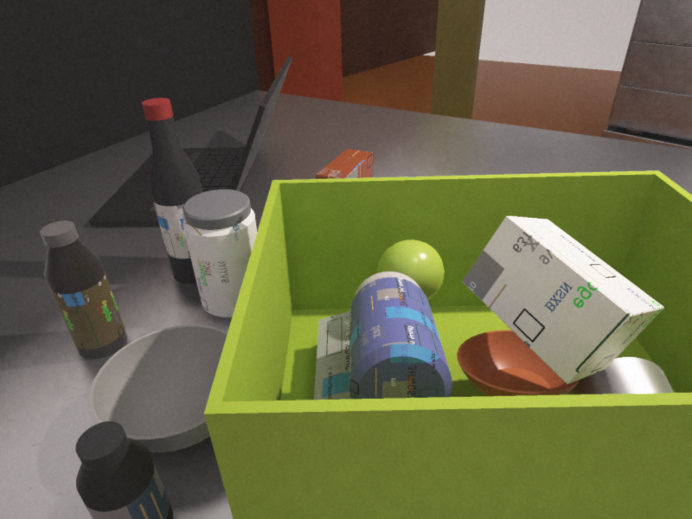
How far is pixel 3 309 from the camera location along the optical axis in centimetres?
61.6

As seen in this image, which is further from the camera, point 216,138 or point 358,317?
point 216,138

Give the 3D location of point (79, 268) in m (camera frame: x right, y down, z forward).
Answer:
(-0.264, 0.009, 0.484)

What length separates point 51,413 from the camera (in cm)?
47.6

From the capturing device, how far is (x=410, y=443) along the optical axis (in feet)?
0.90

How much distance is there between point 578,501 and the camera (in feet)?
1.01

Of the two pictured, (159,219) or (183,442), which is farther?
(159,219)

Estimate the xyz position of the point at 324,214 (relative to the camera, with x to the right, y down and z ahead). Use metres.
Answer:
(-0.023, -0.048, 0.525)

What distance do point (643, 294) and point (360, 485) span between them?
25.2 cm

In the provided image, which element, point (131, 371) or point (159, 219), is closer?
point (131, 371)

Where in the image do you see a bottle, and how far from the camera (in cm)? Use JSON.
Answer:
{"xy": [170, 185], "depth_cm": 57.5}

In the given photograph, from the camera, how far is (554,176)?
1.645 feet

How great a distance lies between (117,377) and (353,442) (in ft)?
0.95

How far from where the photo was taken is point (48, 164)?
3.268 ft

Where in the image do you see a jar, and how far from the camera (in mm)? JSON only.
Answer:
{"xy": [220, 246], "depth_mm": 529}

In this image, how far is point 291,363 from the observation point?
52.0 cm

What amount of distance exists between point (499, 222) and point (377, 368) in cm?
27.7

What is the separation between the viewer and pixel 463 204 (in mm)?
518

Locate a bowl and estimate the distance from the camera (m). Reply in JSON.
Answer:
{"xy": [160, 386], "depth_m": 0.490}

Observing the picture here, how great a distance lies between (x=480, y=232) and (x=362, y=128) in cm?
69.5
